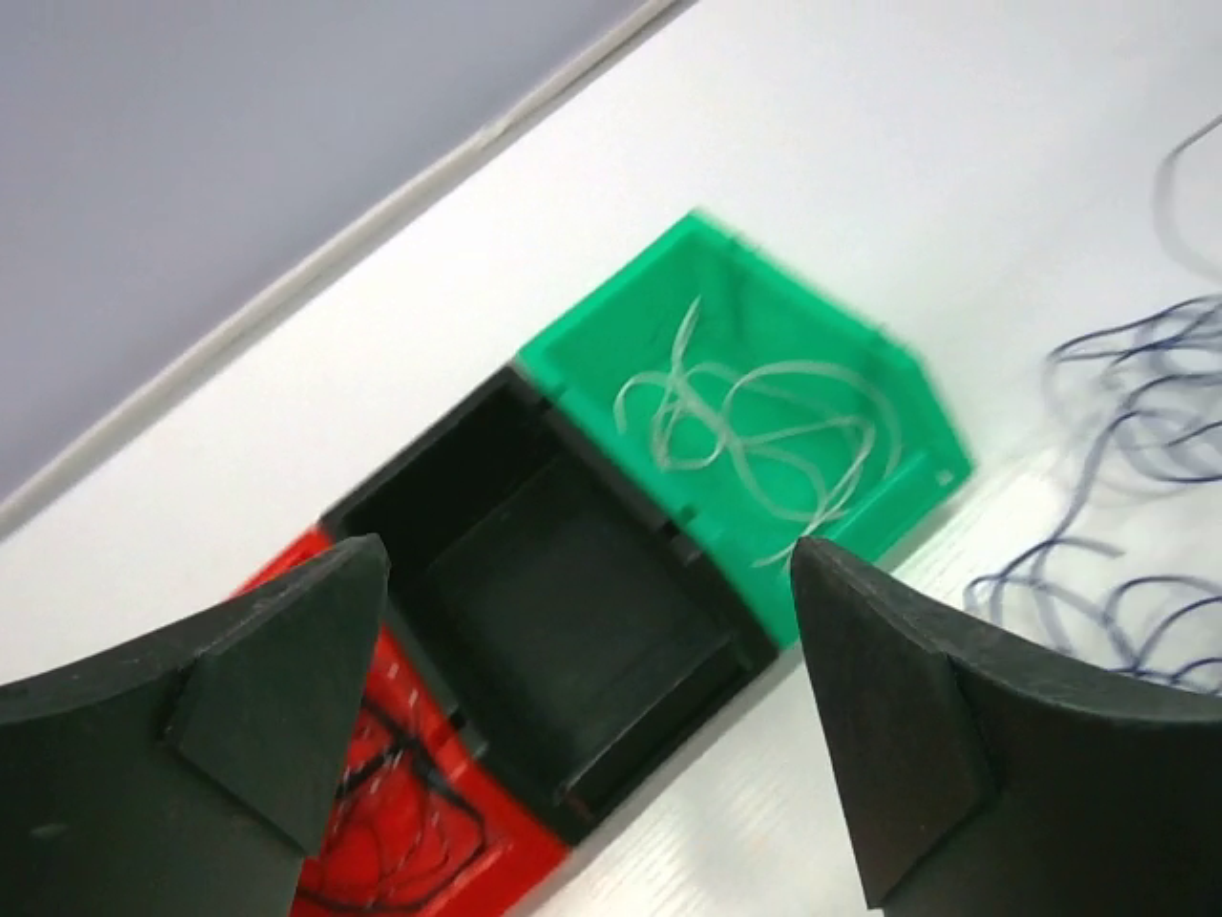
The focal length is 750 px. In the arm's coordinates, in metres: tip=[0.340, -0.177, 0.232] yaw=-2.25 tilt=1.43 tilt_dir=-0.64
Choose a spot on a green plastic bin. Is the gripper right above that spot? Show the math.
Green plastic bin: at (760, 316)
Spot straight below the gripper: (729, 743)
Offset right in the image ≈ 0.038 m
Offset up in the image ≈ 0.190 m
Image right, in the arm's axes = (cos(yaw), sin(yaw)) = (cos(-2.25), sin(-2.25)) = (-0.628, -0.778)
Image up, in the arm's axes = (-sin(yaw), cos(yaw)) = (0.778, -0.628)
Move = offset right × image right + offset up × image up = 0.038 × (-0.628, -0.778) + 0.190 × (0.778, -0.628) = (0.124, -0.149) m
New position = tip + move = (0.340, -0.177) + (0.124, -0.149) = (0.464, -0.326) m
Length of the move = √(0.124² + (-0.149)²) = 0.194 m
Lined up (within 0.02 m)? 0.194 ≥ 0.02, so no
